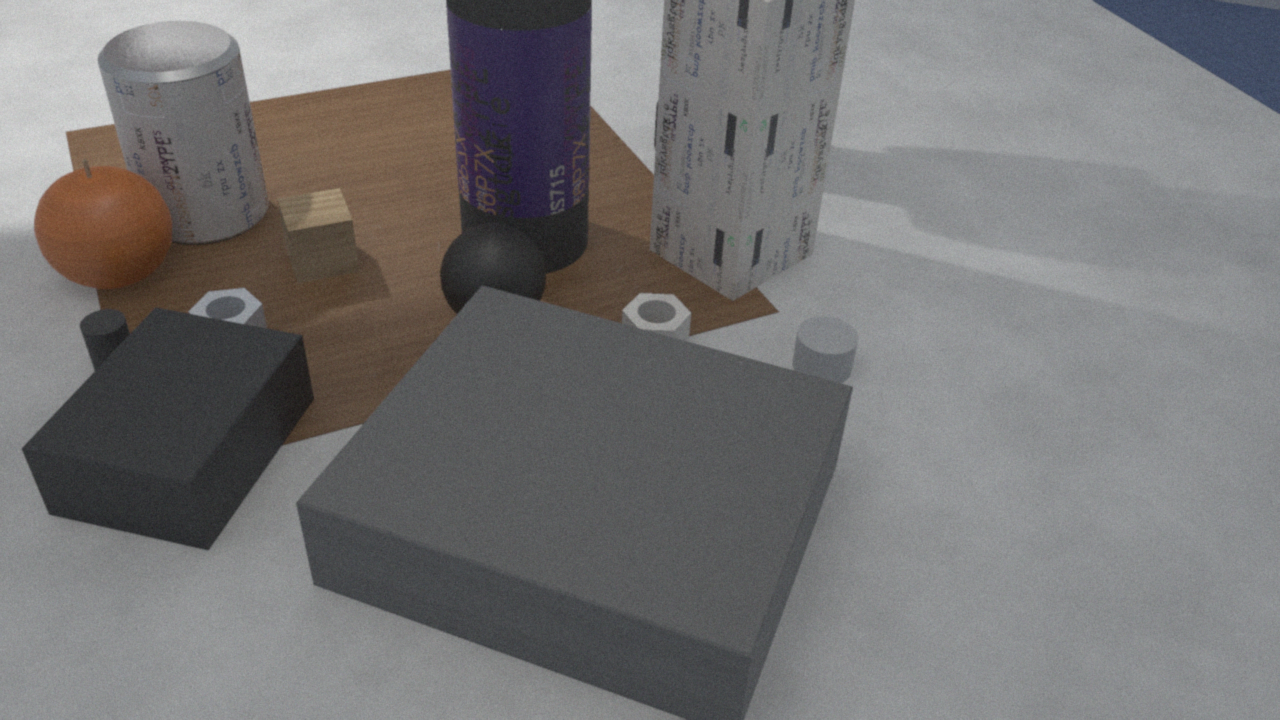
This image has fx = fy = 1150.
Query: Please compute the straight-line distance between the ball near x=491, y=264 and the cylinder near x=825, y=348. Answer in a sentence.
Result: I'd say 17.8cm.
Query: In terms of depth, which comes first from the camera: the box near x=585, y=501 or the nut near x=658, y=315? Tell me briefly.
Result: The box, it seems.
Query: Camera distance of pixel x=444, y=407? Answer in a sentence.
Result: That's 50.2cm.
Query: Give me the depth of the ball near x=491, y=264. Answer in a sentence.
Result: The ball near x=491, y=264 sits about 59.1cm away.
